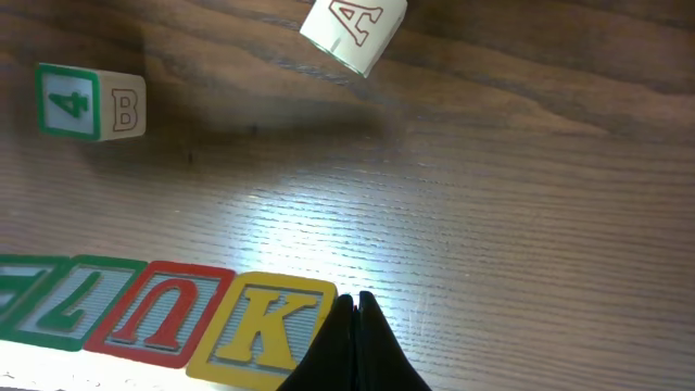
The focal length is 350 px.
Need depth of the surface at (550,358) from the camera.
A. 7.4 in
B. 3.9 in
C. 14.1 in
A.

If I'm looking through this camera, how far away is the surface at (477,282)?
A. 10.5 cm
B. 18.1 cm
B.

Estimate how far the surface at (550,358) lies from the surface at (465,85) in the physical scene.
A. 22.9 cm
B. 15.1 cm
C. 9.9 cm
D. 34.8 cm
B.

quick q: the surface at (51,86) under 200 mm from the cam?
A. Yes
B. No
A.

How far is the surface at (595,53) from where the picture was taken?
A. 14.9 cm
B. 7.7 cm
A.

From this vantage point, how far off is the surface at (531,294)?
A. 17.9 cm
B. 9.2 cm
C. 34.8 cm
A.

